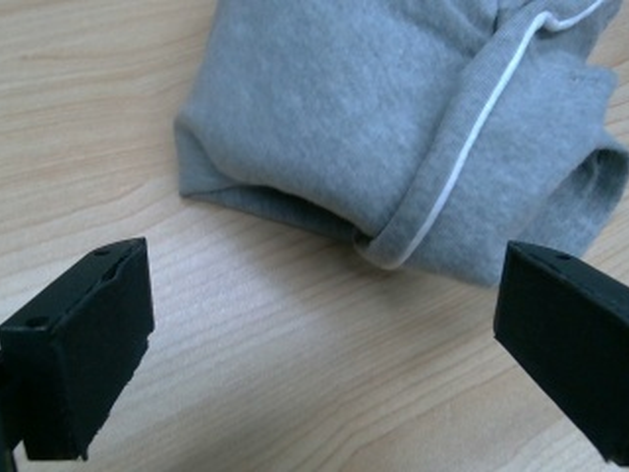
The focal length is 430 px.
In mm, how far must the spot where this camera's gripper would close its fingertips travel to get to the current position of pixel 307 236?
51

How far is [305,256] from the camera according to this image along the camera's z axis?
0.524 ft

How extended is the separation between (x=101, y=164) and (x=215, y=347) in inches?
3.58

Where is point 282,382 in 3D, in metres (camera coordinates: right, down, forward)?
(-0.011, 0.047, 0.136)

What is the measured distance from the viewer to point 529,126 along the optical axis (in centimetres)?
12.7

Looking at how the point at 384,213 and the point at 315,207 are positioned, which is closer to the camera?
the point at 384,213

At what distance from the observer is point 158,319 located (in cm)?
14.0

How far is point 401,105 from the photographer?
130 mm

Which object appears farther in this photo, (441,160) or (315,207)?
(315,207)

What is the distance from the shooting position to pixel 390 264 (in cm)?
13.3

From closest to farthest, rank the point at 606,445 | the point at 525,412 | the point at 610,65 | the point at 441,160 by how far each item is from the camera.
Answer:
the point at 606,445 → the point at 441,160 → the point at 525,412 → the point at 610,65

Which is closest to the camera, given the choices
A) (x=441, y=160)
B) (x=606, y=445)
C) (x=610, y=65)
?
(x=606, y=445)

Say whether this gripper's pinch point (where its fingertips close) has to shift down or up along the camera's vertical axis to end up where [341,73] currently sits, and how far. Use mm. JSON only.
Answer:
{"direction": "up", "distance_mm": 56}

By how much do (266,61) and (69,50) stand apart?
5.03 inches

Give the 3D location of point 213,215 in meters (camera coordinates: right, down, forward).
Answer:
(-0.040, -0.008, 0.164)

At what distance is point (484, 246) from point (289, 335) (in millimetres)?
67

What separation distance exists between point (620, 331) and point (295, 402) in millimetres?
92

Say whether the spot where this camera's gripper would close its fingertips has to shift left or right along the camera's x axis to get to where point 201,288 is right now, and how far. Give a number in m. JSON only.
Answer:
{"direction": "left", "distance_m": 0.041}

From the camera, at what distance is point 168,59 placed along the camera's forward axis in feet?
0.673

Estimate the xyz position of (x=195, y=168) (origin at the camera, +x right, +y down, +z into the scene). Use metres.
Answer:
(-0.045, -0.025, 0.157)

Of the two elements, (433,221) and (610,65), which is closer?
(433,221)

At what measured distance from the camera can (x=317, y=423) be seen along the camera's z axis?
131mm

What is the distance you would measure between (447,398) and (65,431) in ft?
0.375

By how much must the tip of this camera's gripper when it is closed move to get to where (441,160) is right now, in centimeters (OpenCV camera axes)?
(3.4, -2.8, 0.6)

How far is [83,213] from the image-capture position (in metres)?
0.156

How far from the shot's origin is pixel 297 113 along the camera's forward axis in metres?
0.131

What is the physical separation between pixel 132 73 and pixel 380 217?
0.146m
